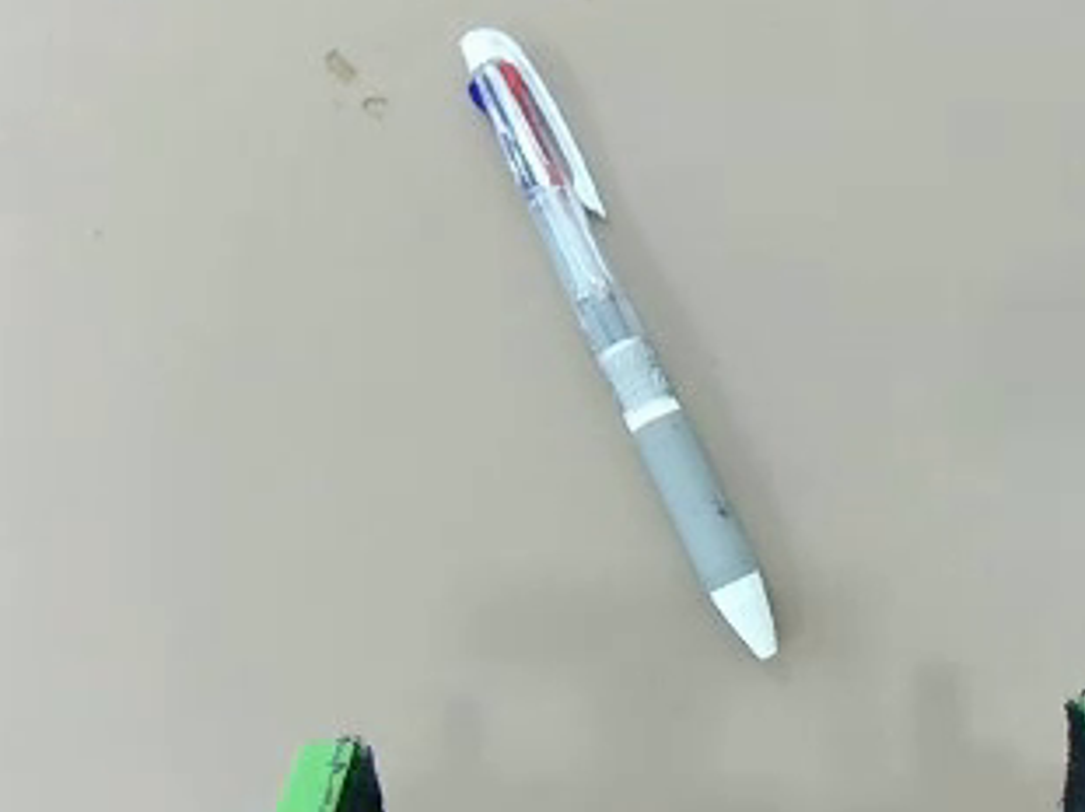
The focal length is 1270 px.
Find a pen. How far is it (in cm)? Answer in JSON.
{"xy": [617, 341], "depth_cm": 24.8}
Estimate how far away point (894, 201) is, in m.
0.25
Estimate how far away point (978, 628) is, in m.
0.24
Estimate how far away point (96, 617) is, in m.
0.27
